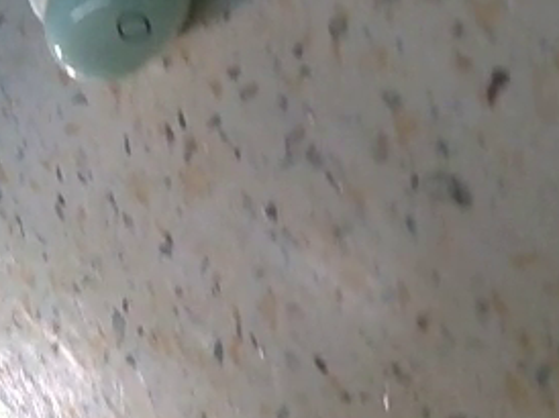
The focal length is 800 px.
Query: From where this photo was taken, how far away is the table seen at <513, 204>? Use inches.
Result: 3.3 inches.
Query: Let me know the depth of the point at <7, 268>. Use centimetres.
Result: 14.1 centimetres.
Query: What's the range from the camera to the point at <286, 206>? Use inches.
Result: 4.0 inches.
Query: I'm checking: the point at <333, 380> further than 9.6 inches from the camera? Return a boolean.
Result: False
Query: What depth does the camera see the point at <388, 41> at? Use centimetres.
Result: 9.1 centimetres.
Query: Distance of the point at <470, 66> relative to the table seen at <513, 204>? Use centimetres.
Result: 1.5 centimetres.
